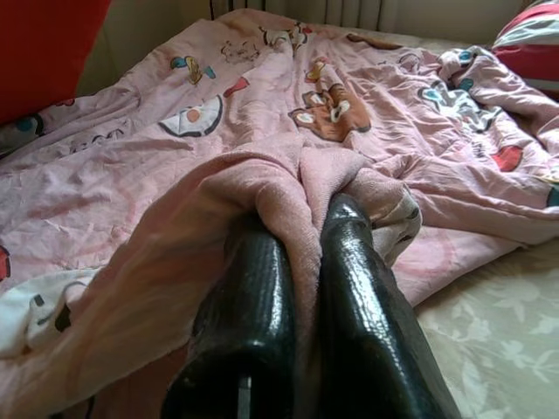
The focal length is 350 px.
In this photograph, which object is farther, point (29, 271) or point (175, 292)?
point (29, 271)

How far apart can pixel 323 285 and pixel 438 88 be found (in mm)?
884

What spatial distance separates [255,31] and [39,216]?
83.2 cm

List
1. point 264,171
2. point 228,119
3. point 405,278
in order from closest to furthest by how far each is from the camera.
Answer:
point 264,171, point 405,278, point 228,119

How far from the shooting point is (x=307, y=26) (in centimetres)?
113.9

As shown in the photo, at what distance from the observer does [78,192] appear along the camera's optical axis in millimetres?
513

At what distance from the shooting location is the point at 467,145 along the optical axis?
648mm

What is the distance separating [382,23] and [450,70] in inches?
20.01

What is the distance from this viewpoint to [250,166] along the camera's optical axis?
3.22 inches

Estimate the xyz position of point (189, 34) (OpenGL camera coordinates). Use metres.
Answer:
(-0.229, 0.457, -0.919)

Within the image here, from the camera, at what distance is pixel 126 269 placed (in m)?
0.127

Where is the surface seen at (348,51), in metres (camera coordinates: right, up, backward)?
(0.208, 0.450, -1.000)

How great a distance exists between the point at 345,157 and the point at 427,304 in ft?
1.214

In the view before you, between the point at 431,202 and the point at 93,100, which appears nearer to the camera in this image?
the point at 431,202

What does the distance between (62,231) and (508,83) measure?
0.908m

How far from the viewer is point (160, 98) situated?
73.2cm

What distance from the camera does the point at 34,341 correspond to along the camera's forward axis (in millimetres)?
279

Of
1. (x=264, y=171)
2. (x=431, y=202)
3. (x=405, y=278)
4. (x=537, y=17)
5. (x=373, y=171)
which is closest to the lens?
(x=264, y=171)

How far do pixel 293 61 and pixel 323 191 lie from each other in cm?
90.2

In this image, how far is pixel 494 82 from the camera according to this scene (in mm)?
775

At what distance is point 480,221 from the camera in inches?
18.26

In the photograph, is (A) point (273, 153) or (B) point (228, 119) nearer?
(A) point (273, 153)

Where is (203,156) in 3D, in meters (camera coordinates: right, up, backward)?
(-0.130, 0.088, -0.617)
